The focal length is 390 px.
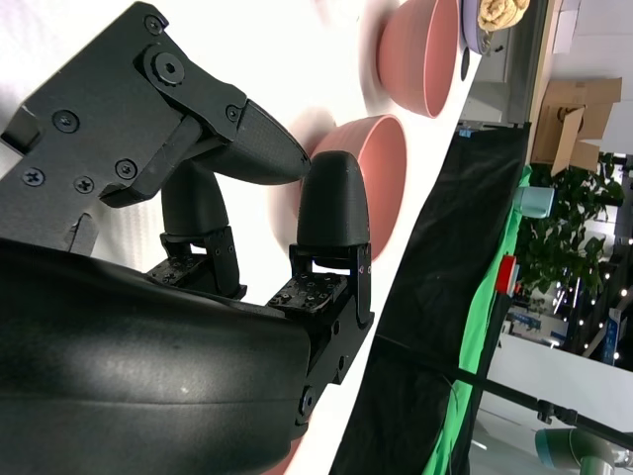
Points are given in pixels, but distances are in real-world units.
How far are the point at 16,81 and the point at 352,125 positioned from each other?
20.2 centimetres

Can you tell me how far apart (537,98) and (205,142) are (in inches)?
77.11

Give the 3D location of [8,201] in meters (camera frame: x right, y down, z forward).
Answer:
(-0.048, -0.006, 0.060)

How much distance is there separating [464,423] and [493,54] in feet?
4.841

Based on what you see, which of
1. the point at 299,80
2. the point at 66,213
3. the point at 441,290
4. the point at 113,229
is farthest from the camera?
the point at 441,290

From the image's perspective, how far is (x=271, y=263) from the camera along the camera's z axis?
12.27 inches

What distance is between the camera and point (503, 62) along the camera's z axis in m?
1.661

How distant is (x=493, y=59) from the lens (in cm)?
167.1

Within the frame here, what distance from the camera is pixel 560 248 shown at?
335.0 centimetres

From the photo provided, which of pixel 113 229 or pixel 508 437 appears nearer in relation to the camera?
pixel 113 229

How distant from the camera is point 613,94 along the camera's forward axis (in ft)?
5.727

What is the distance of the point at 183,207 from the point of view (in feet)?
0.433

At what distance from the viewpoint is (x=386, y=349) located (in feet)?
3.024

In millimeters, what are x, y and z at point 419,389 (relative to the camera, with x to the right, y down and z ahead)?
(226, 335, 873)

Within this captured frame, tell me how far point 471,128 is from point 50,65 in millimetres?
1094

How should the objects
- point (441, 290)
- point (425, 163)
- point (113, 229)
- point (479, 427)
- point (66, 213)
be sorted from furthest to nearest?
point (479, 427) → point (441, 290) → point (425, 163) → point (113, 229) → point (66, 213)

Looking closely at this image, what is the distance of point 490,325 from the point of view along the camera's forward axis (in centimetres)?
109.1

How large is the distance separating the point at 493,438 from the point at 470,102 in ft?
4.963

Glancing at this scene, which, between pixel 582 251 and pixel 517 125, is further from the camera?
pixel 582 251

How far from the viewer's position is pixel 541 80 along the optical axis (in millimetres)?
1656

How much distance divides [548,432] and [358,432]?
0.778m

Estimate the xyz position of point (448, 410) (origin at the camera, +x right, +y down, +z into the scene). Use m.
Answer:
(0.282, 0.371, 0.846)

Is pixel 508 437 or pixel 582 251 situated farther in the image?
pixel 582 251
